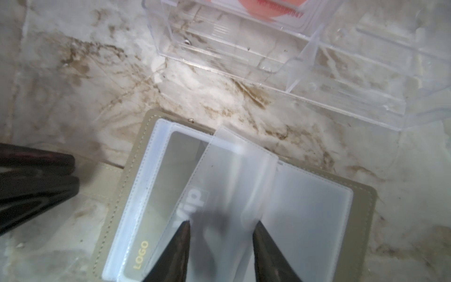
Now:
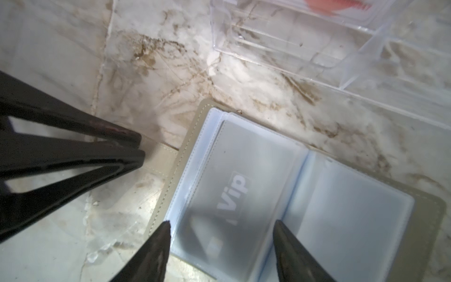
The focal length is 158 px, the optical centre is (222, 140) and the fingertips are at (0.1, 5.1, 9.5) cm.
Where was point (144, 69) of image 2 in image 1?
[76, 77]
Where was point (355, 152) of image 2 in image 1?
[304, 152]
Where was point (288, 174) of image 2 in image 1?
[245, 181]
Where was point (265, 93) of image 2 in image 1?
[216, 100]
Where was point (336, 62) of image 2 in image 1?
[280, 67]
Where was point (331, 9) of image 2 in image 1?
[269, 16]
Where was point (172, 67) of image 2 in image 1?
[111, 74]
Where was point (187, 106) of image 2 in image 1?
[132, 118]
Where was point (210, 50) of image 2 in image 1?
[154, 55]
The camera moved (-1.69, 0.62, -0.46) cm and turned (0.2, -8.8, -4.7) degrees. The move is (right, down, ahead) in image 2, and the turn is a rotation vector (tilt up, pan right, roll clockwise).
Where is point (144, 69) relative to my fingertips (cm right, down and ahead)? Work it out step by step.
Match in image 1: (76, 77)
Lens distortion: small, but non-square pixels can throw off triangulation
Depth ≈ 12.6 cm
Right of the camera ≈ -6.2 cm
Down from the camera ≈ -5.3 cm
From the fingertips = (right, down, depth) − fingertips = (-6.2, -5.3, 12.6) − (0.1, 5.1, 9.5) = (-6.3, -10.4, 3.1) cm
Would the fingertips close on that exact spot? no
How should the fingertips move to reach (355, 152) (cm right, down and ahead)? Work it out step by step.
Match in image 1: (304, 152)
Lens distortion: small
Without the rotation = (304, 152) rotated by (-0.2, 8.8, 4.7) degrees = (336, 162)
Parallax in x = 336 − 355 = -19 px
Pixels from centre = 336 − 222 = 114 px
Depth = (focal length × move right − pixels from centre × move ahead) / parallax = (158 × (-1.69) − 114 × (-0.46)) / (-19) = (-267.02 − (-52.44)) / (-19) = -214.58 / (-19) = 11.3 cm
Right of the camera = (x − centre x) × depth / focal length = (355 − 222) × 11.3 / 158 = 9.5 cm
Down from the camera = (y − centre y) × depth / focal length = (152 − 140) × 11.3 / 158 = 0.9 cm
From the fingertips = (right, down, depth) − fingertips = (9.5, 0.9, 11.3) − (0.1, 5.1, 9.5) = (9.4, -4.2, 1.8) cm
Would the fingertips close on that exact spot? no
